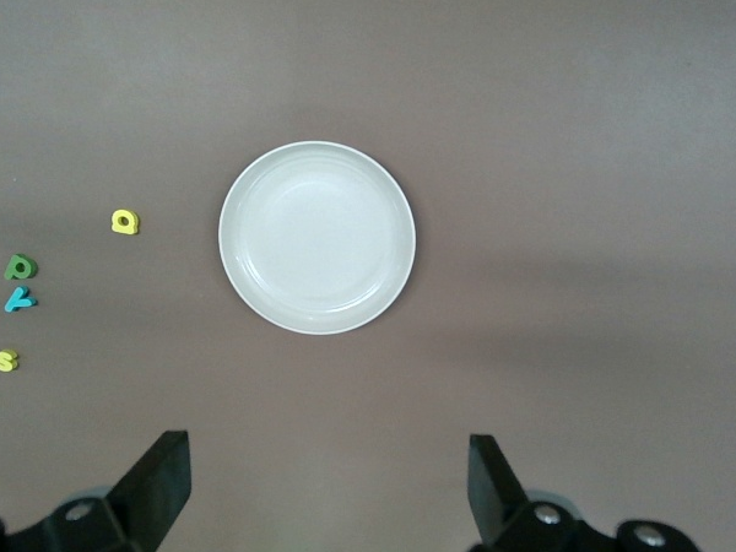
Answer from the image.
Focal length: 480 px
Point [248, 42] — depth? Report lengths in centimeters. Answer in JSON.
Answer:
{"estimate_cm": 45.5}
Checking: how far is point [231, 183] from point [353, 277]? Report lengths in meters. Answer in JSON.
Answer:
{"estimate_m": 0.161}
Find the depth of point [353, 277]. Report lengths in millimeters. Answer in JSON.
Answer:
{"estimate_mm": 508}
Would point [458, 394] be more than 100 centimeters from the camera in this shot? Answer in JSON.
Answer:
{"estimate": false}
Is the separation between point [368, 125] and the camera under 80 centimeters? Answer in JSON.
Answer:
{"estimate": true}
